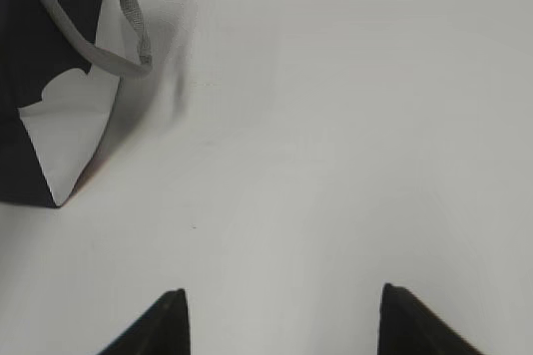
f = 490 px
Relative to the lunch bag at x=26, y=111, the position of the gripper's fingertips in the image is lower.
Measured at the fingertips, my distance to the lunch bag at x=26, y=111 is 0.333 metres.
